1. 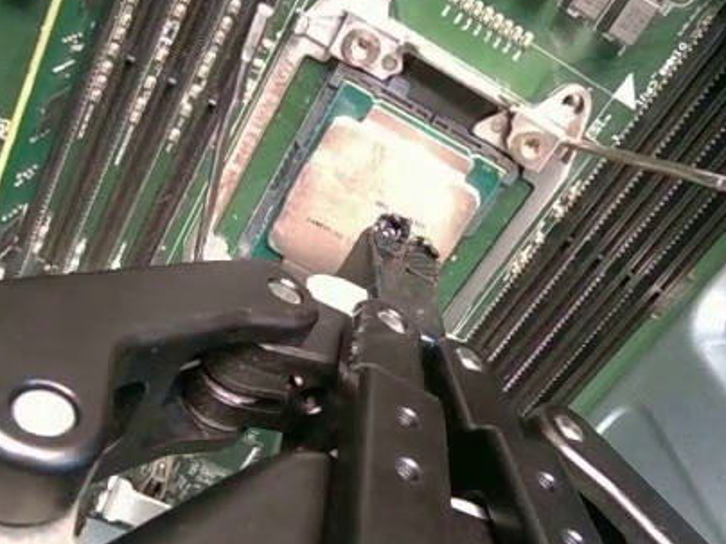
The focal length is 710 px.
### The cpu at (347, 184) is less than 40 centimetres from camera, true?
Yes

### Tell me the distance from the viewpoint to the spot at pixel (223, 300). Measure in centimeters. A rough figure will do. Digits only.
10

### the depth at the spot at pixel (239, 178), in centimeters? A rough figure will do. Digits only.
18

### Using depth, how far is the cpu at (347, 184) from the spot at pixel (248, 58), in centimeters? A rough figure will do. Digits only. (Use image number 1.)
4

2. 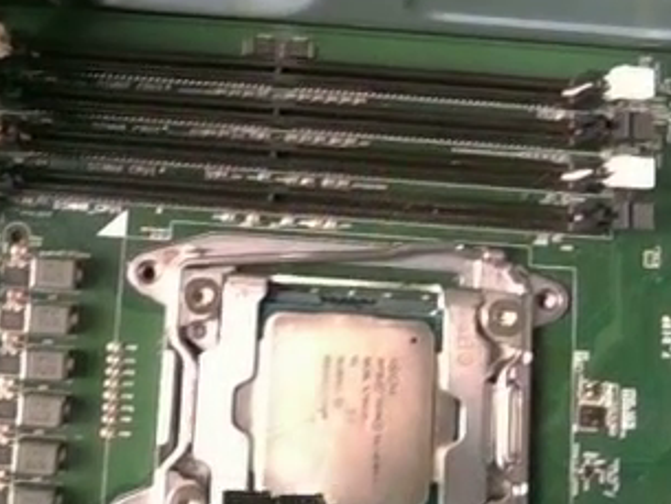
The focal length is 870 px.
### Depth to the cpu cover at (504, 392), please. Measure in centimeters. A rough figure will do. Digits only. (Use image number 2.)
21

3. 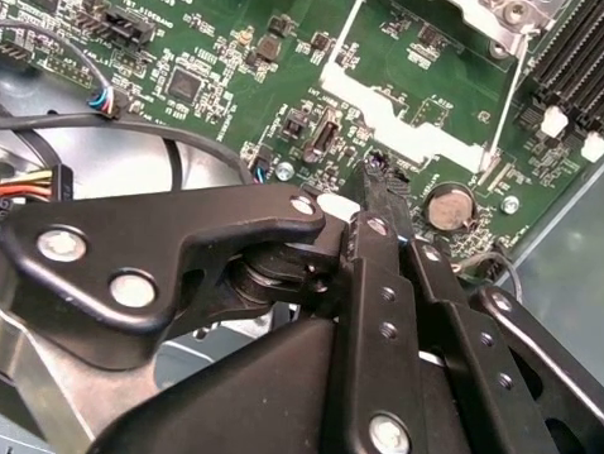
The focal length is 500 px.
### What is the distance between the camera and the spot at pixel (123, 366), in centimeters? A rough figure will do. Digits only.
7

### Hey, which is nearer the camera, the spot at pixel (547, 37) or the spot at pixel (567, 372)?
spot at pixel (567, 372)

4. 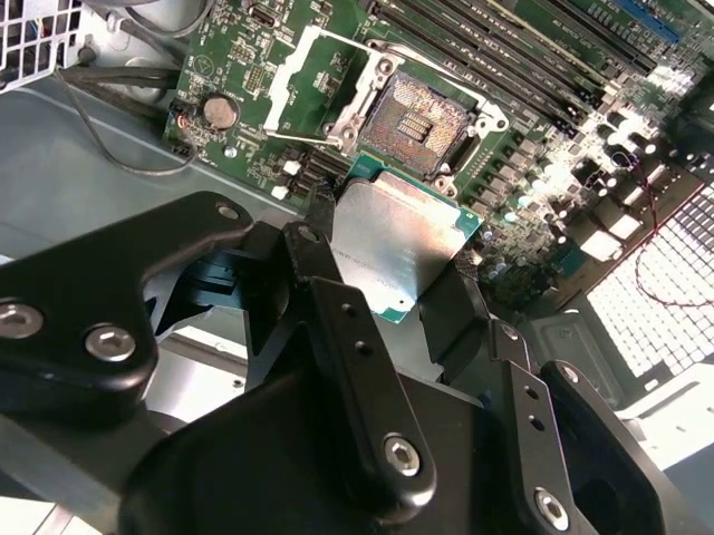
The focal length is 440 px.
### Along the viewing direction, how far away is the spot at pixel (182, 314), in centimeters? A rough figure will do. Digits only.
10

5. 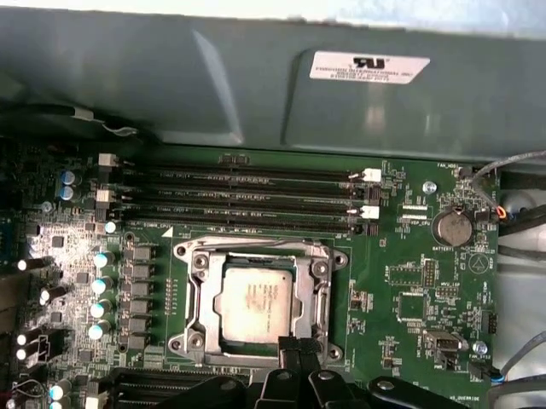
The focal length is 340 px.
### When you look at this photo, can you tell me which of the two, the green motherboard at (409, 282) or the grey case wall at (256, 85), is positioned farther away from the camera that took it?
green motherboard

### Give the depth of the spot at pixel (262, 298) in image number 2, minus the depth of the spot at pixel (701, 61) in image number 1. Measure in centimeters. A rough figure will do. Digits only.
4

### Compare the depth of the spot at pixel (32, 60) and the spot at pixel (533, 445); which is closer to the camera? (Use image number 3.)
spot at pixel (533, 445)

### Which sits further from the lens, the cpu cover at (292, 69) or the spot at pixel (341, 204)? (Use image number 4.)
cpu cover at (292, 69)

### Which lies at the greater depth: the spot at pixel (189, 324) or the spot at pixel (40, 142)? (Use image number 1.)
spot at pixel (40, 142)

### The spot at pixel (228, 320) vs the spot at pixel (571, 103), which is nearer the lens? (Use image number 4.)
spot at pixel (228, 320)

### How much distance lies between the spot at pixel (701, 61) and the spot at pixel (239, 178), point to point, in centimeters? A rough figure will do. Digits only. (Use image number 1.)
11

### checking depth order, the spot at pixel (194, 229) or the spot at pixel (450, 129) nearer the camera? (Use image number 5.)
spot at pixel (450, 129)

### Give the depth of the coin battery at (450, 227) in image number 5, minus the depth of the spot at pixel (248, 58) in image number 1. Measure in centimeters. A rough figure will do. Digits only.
3

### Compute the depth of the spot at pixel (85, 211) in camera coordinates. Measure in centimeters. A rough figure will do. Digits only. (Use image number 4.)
22

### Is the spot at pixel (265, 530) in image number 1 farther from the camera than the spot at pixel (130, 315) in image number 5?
No

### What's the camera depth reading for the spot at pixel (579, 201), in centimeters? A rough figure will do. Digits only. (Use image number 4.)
31

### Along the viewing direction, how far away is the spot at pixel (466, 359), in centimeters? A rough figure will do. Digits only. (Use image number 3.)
9

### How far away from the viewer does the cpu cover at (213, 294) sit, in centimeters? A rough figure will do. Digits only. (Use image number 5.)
19

